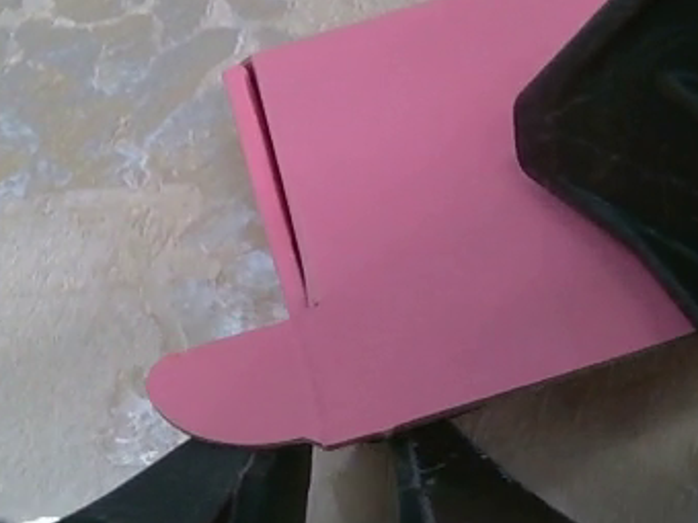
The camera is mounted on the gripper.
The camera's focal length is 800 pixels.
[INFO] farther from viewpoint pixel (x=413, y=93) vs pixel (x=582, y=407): pixel (x=582, y=407)
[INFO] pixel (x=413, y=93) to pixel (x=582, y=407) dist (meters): 0.079
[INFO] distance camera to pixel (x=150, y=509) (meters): 0.080
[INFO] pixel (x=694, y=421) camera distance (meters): 0.165
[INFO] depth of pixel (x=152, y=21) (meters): 0.208
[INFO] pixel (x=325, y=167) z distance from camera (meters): 0.128
